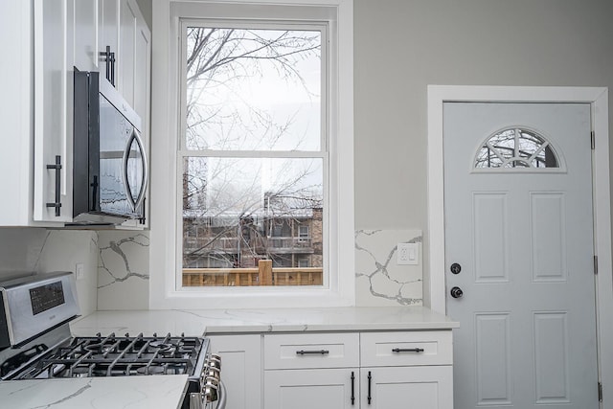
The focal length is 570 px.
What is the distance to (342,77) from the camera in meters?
3.07

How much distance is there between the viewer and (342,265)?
119 inches

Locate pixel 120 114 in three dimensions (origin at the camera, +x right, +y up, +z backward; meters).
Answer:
(-0.59, 0.29, -1.80)

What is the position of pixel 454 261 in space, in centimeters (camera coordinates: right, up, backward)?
(80, -31, -306)

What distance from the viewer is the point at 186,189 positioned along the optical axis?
309 cm

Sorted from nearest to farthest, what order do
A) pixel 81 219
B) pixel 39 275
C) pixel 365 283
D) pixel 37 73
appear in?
pixel 37 73, pixel 81 219, pixel 39 275, pixel 365 283

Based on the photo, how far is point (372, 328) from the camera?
8.08 ft

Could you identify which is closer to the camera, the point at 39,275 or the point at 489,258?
the point at 39,275

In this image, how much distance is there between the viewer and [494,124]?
122 inches

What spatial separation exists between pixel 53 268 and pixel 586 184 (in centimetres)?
272

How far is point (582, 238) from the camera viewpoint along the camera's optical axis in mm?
3117

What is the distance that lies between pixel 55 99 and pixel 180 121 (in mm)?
1726

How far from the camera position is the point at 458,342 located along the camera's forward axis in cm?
304

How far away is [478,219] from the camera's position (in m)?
3.08

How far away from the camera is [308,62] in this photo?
321cm

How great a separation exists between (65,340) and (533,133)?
2546 millimetres

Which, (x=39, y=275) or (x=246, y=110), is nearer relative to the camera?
(x=39, y=275)

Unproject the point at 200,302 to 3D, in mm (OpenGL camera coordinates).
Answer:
(-552, -510, -2957)

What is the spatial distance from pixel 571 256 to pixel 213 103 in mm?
2141

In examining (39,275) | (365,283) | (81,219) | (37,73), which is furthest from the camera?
(365,283)

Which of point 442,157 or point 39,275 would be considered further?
point 442,157

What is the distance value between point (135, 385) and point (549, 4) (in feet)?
9.71

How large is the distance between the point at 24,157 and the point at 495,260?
8.12ft
